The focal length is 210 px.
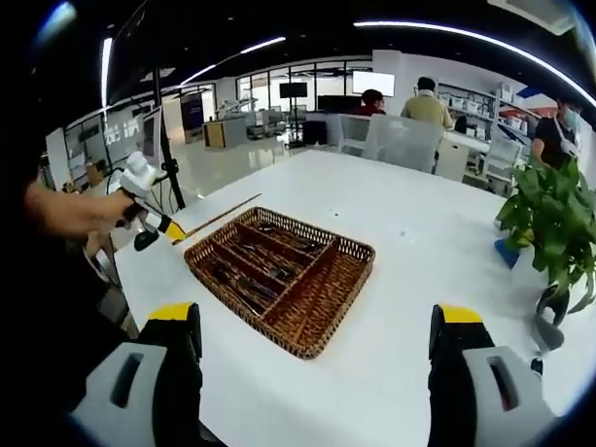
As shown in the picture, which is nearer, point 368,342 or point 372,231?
point 368,342

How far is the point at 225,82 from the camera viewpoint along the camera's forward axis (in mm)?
5546

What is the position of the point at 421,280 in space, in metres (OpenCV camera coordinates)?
(0.272, 0.130, 0.386)

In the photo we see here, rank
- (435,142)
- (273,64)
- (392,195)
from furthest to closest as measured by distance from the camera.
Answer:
(273,64) > (435,142) > (392,195)

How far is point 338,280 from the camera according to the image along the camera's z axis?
40.3cm

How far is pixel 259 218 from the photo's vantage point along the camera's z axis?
576mm

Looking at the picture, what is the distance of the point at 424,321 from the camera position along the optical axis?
0.299m

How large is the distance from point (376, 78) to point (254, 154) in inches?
114.87

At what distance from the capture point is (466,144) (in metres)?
1.857

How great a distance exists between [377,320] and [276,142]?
5405 mm

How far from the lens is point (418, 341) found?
0.876 feet

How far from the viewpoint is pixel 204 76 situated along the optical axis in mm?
5201

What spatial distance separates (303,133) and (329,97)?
3.888 feet

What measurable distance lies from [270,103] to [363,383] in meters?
6.909

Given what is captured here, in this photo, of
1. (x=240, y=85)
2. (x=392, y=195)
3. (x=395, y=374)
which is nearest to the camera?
(x=395, y=374)

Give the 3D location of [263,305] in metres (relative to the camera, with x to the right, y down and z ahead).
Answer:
(-0.065, 0.153, 0.358)

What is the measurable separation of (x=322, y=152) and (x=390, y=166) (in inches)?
17.39

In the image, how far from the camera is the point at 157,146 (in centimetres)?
57.2

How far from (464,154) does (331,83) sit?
454.9 centimetres

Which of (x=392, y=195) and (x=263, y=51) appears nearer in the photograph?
(x=392, y=195)

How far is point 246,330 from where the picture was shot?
319 mm

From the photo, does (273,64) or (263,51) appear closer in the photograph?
(263,51)

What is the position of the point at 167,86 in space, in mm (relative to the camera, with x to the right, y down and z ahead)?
(-4363, -4339, 4549)
